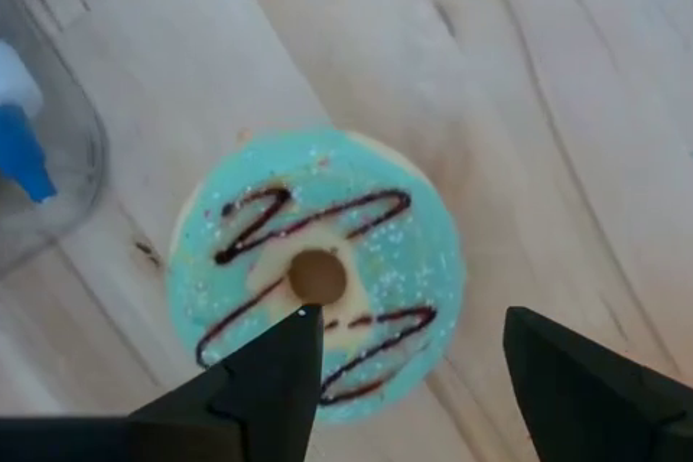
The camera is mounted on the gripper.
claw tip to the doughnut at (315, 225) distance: 4 cm
